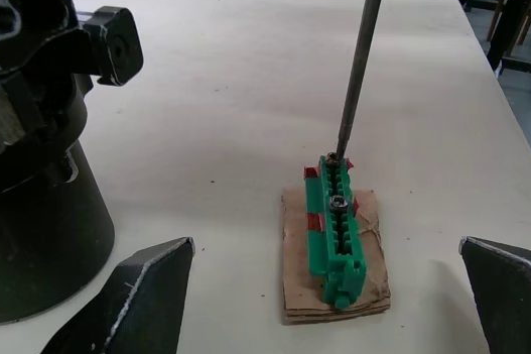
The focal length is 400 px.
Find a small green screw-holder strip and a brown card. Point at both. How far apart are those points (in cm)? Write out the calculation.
Small green screw-holder strip: pixel (334, 246), depth ≈ 9.7 cm
Brown card: pixel (304, 307), depth ≈ 9.7 cm
Difference across the image ≈ 1.6 cm
Depth difference = 9.7 − 9.7 = 0.0 cm
Total distance = √(difference across the image² + depth difference²) = √(1.6² + 0.0²) = 1.6 cm
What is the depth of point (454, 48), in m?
0.228
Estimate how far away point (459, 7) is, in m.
0.288
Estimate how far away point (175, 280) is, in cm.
8.7
